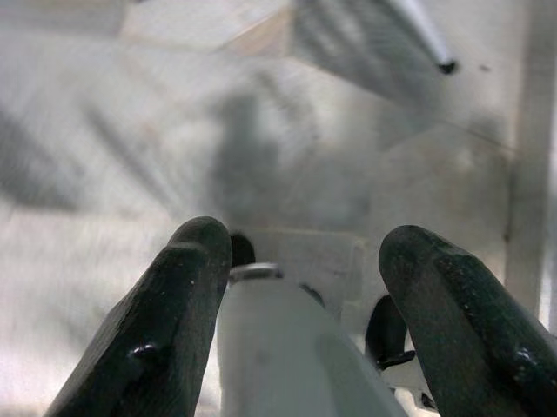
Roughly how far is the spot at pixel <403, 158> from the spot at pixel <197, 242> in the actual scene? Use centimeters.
approx. 64.6cm
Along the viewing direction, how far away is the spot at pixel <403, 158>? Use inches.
approx. 26.4in
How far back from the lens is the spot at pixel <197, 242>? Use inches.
approx. 3.3in
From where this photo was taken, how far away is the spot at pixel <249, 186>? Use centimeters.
approx. 63.7cm
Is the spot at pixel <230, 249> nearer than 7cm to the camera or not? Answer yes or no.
no
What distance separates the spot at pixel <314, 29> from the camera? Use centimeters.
approx. 66.8cm
